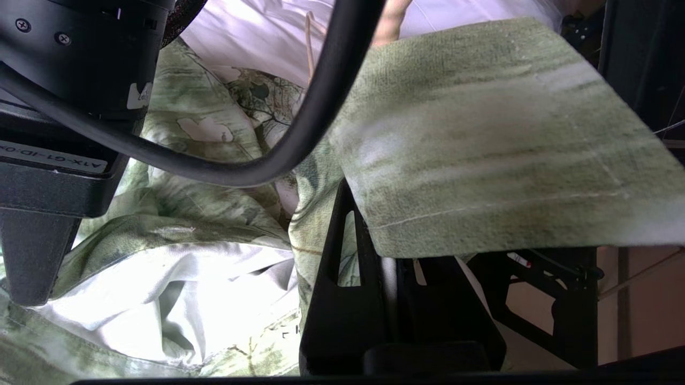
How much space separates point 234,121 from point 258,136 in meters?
0.030

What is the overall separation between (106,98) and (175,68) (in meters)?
0.260

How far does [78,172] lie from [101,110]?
26 mm

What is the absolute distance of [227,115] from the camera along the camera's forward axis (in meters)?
0.369

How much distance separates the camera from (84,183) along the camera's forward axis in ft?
0.418

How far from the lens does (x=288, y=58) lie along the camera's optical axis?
17.14 inches

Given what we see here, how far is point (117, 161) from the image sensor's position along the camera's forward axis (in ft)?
0.432

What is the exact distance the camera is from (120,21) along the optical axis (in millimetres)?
119

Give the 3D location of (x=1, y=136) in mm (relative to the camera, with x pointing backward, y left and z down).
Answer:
(-115, 113, -21)

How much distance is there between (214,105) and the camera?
365 millimetres

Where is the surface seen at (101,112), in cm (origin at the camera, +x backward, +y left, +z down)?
(-13.3, 9.3, -3.3)

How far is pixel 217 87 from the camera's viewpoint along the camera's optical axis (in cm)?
37.2

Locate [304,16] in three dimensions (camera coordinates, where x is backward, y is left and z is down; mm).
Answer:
(-460, 52, -242)

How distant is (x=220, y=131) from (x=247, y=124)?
0.032m

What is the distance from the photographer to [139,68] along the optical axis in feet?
0.438
